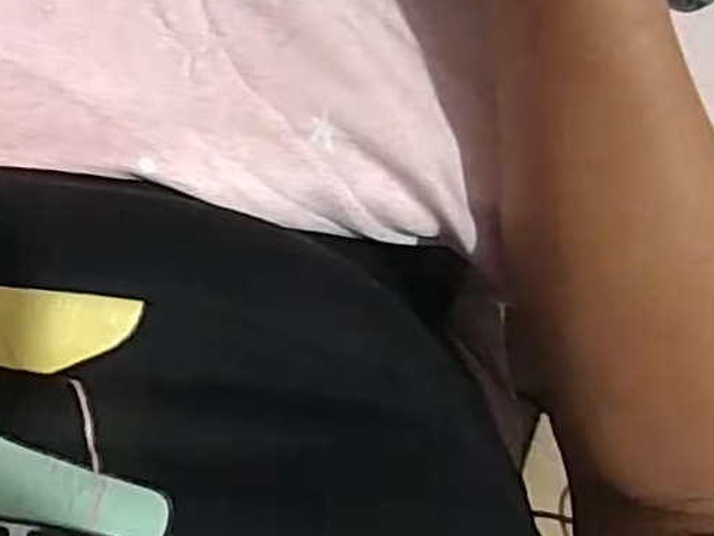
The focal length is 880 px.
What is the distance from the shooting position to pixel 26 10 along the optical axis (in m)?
0.296

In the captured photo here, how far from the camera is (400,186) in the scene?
0.324 meters

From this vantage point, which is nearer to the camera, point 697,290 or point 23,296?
point 23,296

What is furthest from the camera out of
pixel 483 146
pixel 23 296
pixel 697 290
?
pixel 483 146

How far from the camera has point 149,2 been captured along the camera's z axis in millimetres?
304

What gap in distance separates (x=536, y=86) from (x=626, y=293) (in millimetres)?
73

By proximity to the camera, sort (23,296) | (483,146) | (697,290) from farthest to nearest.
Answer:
(483,146)
(697,290)
(23,296)

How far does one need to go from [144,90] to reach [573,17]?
0.147 m

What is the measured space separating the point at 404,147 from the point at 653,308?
0.100m

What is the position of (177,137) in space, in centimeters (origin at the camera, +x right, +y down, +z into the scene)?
(-6.4, -4.7, 30.4)

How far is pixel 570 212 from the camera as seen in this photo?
0.986ft

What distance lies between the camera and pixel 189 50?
307 millimetres

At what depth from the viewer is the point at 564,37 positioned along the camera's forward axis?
276 millimetres

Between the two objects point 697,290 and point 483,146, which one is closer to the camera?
point 697,290

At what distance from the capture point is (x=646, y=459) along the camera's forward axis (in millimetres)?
300

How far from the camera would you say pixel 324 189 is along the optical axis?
1.050 ft

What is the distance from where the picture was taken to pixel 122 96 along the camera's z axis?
0.301m

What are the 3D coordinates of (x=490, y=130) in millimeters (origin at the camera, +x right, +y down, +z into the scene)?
(47, -51, 318)

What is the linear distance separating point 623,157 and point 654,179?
0.038ft

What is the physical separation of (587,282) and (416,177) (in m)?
0.070

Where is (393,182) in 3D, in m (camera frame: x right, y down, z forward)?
(0.013, -0.033, 0.324)

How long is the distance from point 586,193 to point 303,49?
11.1 centimetres
